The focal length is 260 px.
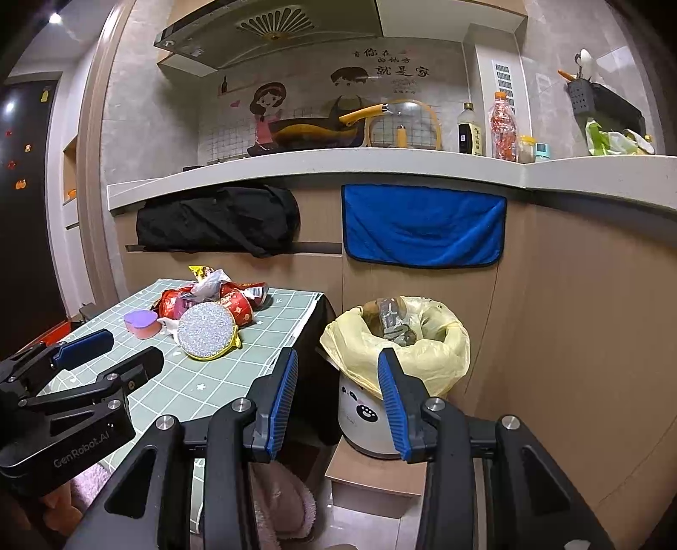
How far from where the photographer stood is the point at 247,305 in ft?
1.517

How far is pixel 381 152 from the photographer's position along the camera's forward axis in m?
0.481

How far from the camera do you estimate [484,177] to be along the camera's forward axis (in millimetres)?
446

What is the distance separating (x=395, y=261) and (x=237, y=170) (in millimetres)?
426

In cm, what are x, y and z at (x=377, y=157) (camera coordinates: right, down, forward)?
(7.7, -23.8, 48.7)

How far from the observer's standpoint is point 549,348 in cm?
32.9

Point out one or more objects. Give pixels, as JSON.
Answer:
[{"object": "pink fluffy slipper", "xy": [283, 505]}]

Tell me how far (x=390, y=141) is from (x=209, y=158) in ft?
3.071

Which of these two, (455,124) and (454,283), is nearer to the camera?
(454,283)

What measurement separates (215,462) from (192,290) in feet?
1.703

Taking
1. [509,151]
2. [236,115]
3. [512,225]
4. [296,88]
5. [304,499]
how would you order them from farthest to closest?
[236,115], [296,88], [509,151], [512,225], [304,499]

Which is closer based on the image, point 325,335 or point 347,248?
point 325,335

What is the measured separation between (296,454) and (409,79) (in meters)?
1.481

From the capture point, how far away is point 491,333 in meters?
0.562

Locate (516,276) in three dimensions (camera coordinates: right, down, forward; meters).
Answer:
(0.404, 0.000, 0.496)

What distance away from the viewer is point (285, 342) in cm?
42.4

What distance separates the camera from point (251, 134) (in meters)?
1.103

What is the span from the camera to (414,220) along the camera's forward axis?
52.3cm
